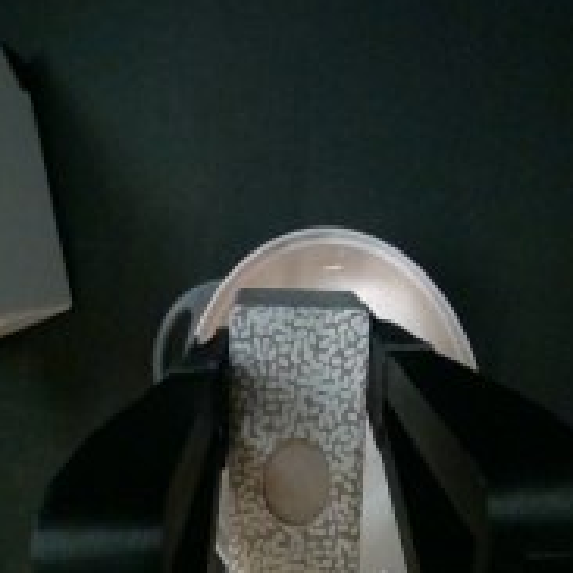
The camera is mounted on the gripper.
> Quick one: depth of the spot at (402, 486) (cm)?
around 11.4 centimeters
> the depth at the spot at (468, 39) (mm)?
around 220 millimeters
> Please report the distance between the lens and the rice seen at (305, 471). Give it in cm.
around 12.8 centimeters
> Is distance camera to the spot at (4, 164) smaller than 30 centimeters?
yep
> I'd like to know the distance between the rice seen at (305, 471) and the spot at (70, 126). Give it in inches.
around 8.3 inches
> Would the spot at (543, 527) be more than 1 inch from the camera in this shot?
yep
